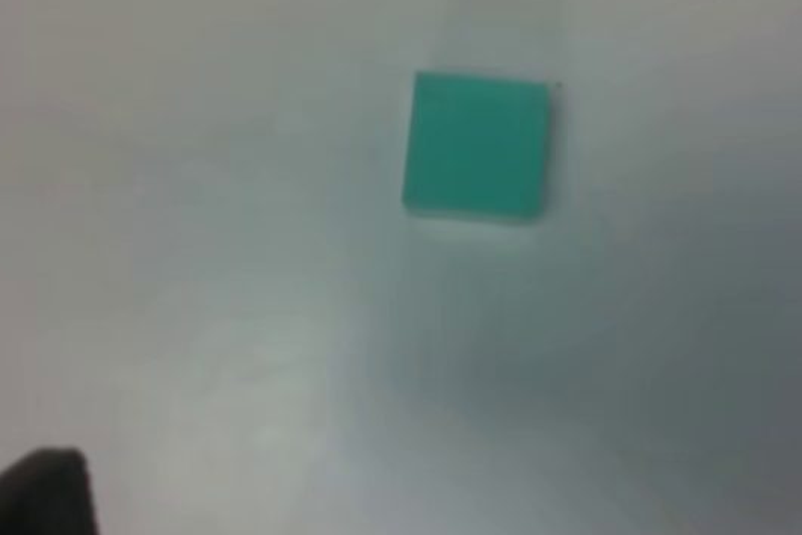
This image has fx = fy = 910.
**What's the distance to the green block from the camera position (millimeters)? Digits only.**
273

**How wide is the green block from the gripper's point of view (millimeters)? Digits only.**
41

